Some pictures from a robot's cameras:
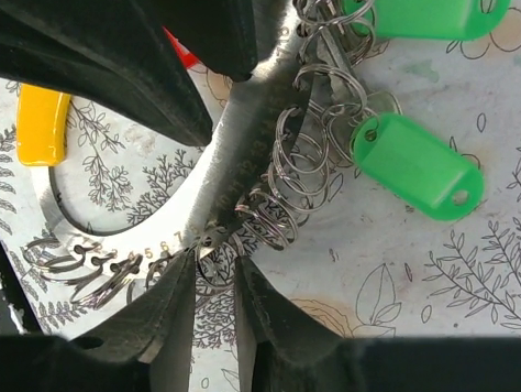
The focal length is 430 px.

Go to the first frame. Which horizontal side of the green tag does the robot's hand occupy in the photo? Left.
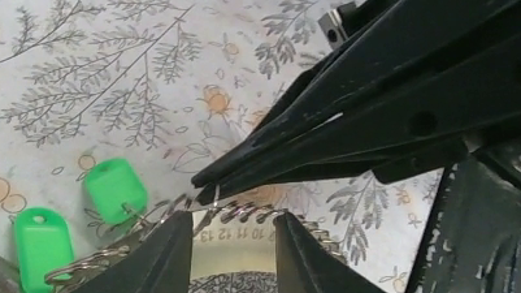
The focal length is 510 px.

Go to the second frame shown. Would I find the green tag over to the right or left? Left.
